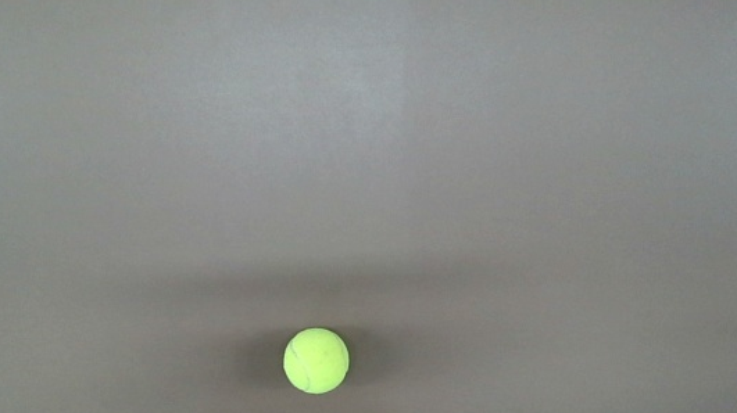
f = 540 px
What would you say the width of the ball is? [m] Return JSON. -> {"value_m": 0.06}
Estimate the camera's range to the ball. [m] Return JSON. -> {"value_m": 0.51}
